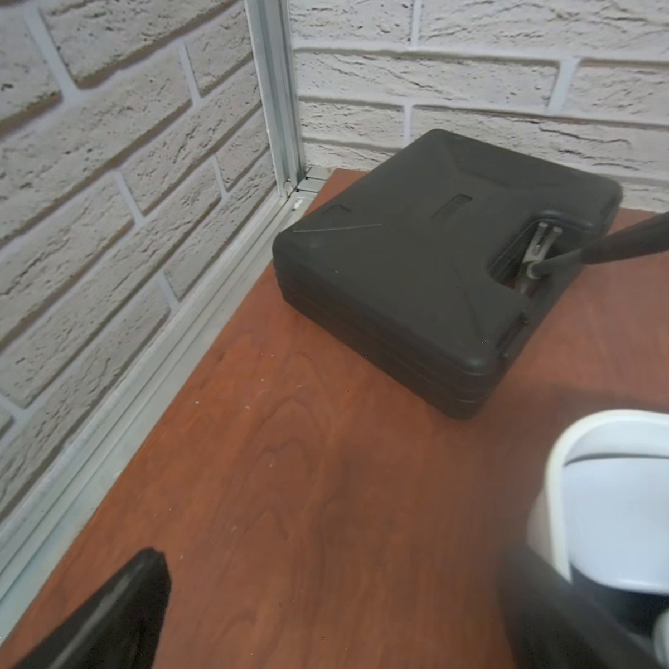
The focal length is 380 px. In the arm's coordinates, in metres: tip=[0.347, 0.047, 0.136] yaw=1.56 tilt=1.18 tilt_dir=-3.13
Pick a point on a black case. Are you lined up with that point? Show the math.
Black case: at (394, 266)
Spot straight below the gripper: (353, 625)
Offset right in the image ≈ 0.037 m
Offset up in the image ≈ 0.181 m
Image right, in the arm's axes = (cos(yaw), sin(yaw)) = (cos(1.56), sin(1.56)) = (0.011, 1.000)
Image up, in the arm's axes = (-sin(yaw), cos(yaw)) = (-1.000, 0.011)
Move = offset right * image right + offset up * image up = 0.037 * (0.011, 1.000) + 0.181 * (-1.000, 0.011) = (-0.181, 0.039) m
New position = tip + move = (0.347, 0.047) + (-0.181, 0.039) = (0.166, 0.086) m
Distance to move = sqrt((-0.181)^2 + 0.039^2) = 0.185 m
Lined up (within 0.02 m)? 0.185 >= 0.02, so no
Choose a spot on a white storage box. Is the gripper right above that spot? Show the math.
White storage box: at (625, 430)
Spot straight below the gripper: (353, 625)
Offset right in the image ≈ 0.138 m
Offset up in the image ≈ 0.066 m
Image right, in the arm's axes = (cos(yaw), sin(yaw)) = (cos(1.56), sin(1.56)) = (0.011, 1.000)
Image up, in the arm's axes = (-sin(yaw), cos(yaw)) = (-1.000, 0.011)
Move = offset right * image right + offset up * image up = 0.138 * (0.011, 1.000) + 0.066 * (-1.000, 0.011) = (-0.064, 0.139) m
New position = tip + move = (0.347, 0.047) + (-0.064, 0.139) = (0.283, 0.186) m
Distance to move = sqrt((-0.064)^2 + 0.139^2) = 0.153 m
Lined up (within 0.02 m)? 0.153 >= 0.02, so no
